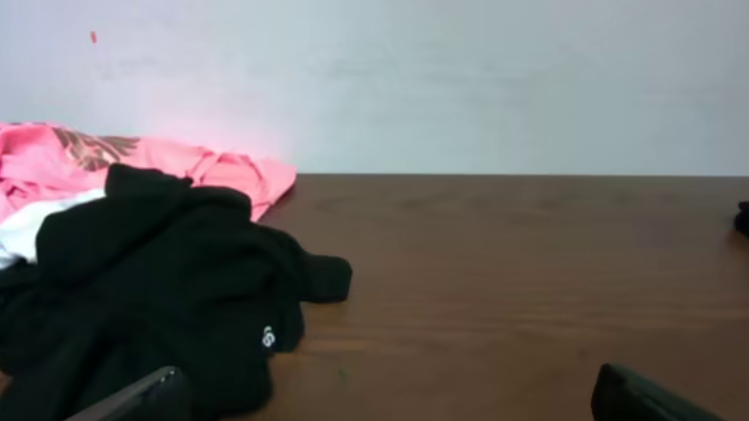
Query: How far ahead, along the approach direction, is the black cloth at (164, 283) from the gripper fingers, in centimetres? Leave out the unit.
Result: 14.4
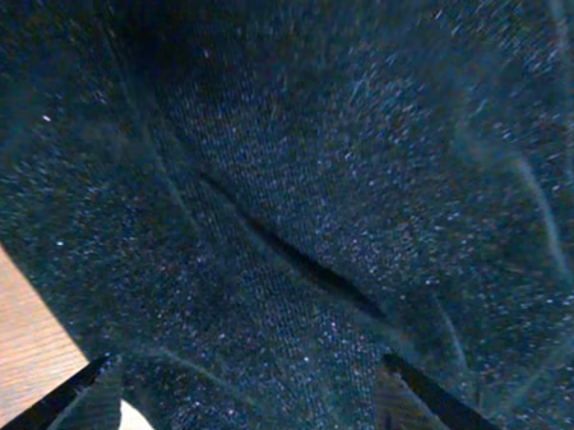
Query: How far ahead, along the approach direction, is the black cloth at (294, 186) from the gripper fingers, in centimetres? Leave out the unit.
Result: 16.9
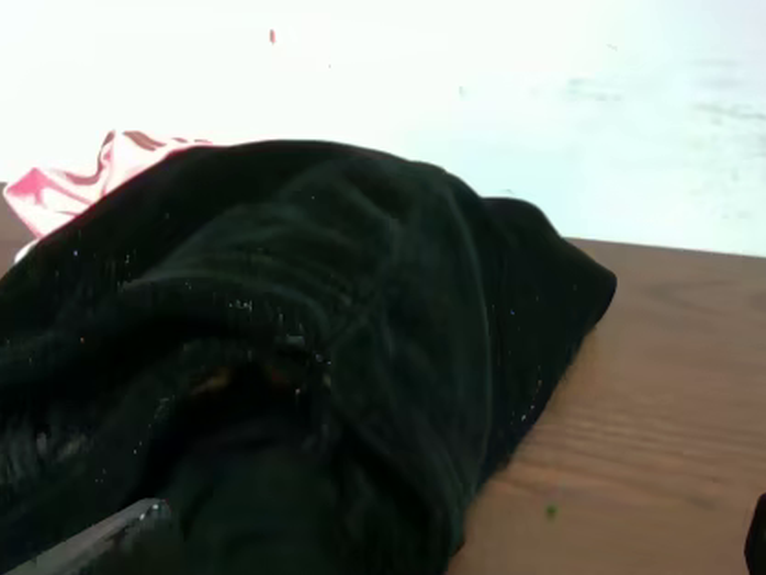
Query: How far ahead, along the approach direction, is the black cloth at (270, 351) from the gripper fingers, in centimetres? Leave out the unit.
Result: 8.8
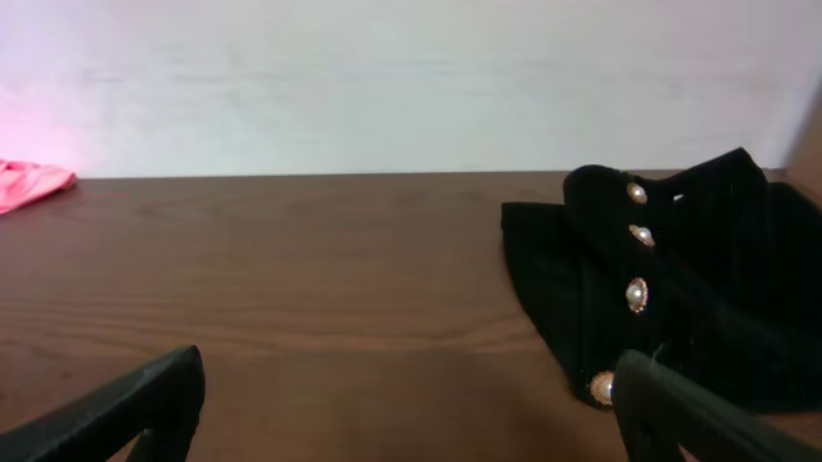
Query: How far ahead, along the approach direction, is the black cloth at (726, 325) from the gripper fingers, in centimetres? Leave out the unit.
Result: 14.3
